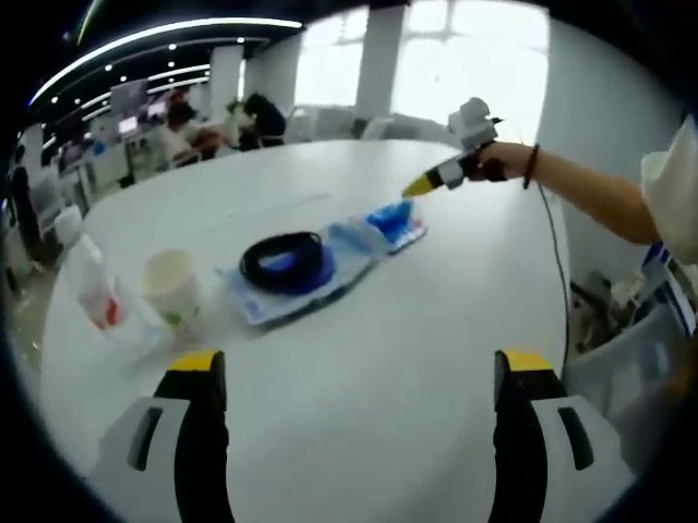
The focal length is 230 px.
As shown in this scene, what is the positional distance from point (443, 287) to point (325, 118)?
7.858 ft

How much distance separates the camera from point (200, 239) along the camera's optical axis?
0.334 meters

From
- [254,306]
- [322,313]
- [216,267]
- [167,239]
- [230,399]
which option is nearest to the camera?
[230,399]

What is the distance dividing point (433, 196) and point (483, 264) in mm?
291

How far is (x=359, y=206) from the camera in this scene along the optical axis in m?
0.487

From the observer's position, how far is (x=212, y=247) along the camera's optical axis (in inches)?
12.61

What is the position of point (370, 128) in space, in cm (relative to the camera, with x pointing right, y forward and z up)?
(7.0, 122.0, 75.4)

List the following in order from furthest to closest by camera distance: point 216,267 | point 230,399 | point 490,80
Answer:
point 490,80 > point 216,267 > point 230,399

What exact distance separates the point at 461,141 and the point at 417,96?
246.2 centimetres

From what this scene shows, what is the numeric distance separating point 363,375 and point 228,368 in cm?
13.3

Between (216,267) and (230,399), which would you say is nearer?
(230,399)

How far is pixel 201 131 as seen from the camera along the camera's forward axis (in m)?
1.615

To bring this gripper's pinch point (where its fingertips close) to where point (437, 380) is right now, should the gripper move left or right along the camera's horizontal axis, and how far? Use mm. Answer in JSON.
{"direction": "right", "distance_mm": 83}

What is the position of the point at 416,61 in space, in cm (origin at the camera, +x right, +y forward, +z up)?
(65.0, 186.4, 218.9)

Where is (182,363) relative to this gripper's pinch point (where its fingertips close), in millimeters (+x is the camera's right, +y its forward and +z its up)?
(-72, -55, 4)

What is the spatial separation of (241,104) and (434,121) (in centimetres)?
236.5

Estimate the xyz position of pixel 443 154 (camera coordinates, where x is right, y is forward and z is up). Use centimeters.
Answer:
(53.7, 129.6, 64.2)

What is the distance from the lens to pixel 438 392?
0.618 ft

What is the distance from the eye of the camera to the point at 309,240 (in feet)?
1.057

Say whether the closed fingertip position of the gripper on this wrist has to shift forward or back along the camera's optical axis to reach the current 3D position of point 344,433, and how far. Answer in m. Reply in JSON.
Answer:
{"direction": "forward", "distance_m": 0.028}

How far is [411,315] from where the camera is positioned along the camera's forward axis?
0.267 meters

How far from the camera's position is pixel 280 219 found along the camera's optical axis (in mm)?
409

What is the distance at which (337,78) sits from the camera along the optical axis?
272.0cm

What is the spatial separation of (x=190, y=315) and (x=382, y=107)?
9.753ft

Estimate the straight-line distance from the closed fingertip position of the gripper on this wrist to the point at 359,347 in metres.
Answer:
0.111

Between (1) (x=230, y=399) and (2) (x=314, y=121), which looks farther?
(2) (x=314, y=121)

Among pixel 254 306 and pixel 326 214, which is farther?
pixel 326 214
